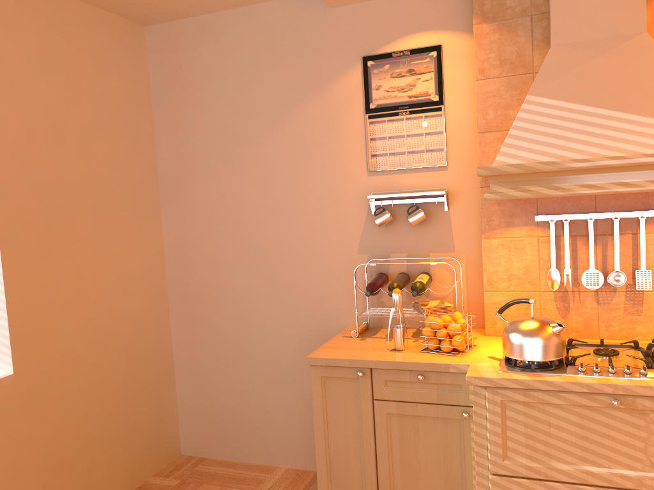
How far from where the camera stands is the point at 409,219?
289 centimetres

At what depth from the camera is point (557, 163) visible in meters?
2.06

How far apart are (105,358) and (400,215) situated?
176 cm

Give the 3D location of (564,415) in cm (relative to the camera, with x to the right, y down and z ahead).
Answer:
(88, 63, 210)

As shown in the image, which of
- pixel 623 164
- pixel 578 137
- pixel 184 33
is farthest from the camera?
pixel 184 33

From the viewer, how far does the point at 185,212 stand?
3.47 m

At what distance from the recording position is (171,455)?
11.7ft

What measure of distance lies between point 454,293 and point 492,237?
1.29 feet

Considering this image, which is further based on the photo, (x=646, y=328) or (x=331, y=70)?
(x=331, y=70)

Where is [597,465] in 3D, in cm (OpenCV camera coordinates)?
(99, 81, 207)

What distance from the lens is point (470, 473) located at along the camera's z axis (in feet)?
7.83

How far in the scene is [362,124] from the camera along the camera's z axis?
3.02m

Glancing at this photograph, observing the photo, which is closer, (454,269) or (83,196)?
(454,269)

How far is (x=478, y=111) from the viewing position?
2.66m

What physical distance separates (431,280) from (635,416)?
115 centimetres

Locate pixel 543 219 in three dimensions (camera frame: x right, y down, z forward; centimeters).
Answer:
(98, -12, 257)

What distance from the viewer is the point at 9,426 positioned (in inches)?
98.5

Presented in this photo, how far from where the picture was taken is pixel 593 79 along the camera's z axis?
2.18 m

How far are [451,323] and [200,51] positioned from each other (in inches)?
83.7

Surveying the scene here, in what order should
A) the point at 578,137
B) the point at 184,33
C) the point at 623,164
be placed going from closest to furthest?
1. the point at 623,164
2. the point at 578,137
3. the point at 184,33

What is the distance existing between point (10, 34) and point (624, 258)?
9.60 ft

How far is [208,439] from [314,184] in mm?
1759

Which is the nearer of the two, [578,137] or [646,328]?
[578,137]
